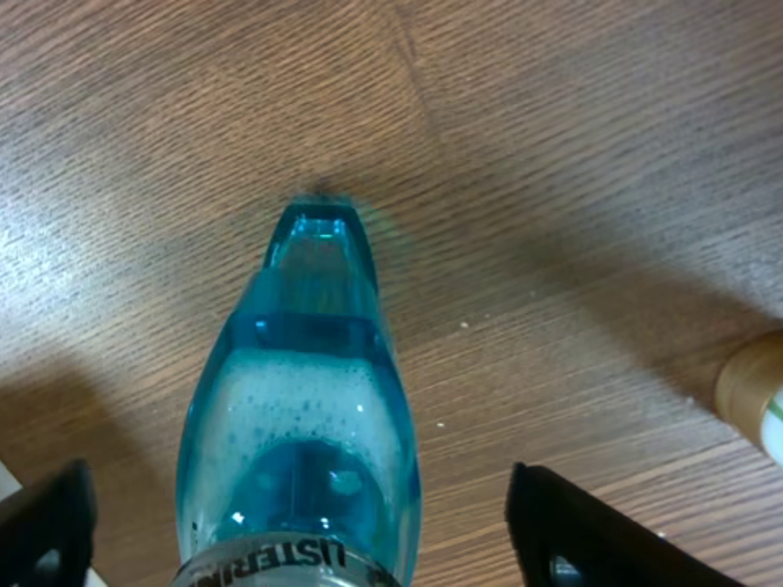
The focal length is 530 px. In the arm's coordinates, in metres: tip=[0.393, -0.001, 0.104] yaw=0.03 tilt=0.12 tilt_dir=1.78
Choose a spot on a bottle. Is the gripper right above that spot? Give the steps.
Bottle: pixel (778, 388)
Going straight down, the gripper lands at: (323, 293)
Error right in the picture ≈ 0.157 m
Error up in the picture ≈ -0.024 m
Picture right, in the arm's axes = (cos(yaw), sin(yaw)) = (cos(0.03), sin(0.03)) = (1.000, 0.030)
Picture up, in the arm's axes = (-sin(yaw), cos(yaw)) = (-0.030, 1.000)
Move = error right · picture right + error up · picture up = 0.157 · (1.000, 0.030) + (-0.024) · (-0.030, 1.000) = (0.158, -0.019) m
Target = tip + move = (0.393, -0.001) + (0.158, -0.019) = (0.551, -0.020) m
Distance to move = √(0.158² + (-0.019)²) = 0.159 m
Lined up (within 0.02 m)? 0.159 ≥ 0.02, so no
